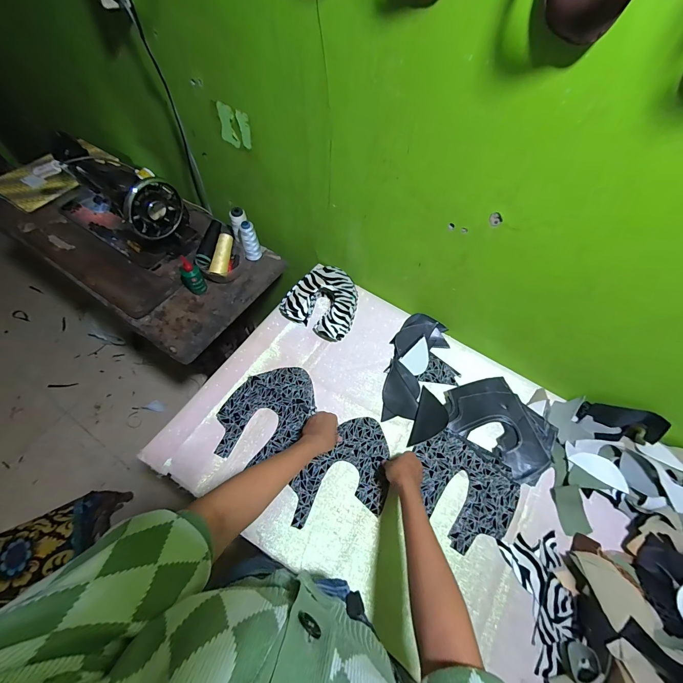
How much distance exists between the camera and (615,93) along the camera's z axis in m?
0.347

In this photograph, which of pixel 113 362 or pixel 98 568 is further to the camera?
pixel 113 362

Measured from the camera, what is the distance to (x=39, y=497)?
1302 mm

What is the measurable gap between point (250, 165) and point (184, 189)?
1.431 ft

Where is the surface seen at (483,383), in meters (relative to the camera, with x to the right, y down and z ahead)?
(0.316, 0.094, 0.716)

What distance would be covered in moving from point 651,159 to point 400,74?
32.9 centimetres

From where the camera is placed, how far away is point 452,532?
23.81 inches

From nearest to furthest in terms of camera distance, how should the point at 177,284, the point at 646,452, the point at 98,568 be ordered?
1. the point at 98,568
2. the point at 646,452
3. the point at 177,284

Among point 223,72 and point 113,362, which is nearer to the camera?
point 223,72

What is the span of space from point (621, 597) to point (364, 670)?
0.516 metres

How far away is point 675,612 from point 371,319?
730 mm

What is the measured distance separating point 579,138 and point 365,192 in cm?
34.8

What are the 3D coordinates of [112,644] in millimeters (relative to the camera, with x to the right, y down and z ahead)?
(-149, 198, 209)

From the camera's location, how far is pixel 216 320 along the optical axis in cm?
82.3

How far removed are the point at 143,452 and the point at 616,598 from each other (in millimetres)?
860

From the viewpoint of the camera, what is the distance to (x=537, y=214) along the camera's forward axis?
0.487 meters

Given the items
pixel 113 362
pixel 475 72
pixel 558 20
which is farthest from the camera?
pixel 113 362

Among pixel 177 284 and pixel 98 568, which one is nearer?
pixel 98 568

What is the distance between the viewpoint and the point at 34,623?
0.191m

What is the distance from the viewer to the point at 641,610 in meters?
0.492

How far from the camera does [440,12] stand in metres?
0.377

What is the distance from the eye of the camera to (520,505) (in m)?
0.635

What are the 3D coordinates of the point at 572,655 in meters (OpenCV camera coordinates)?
(0.371, 0.504, 0.516)
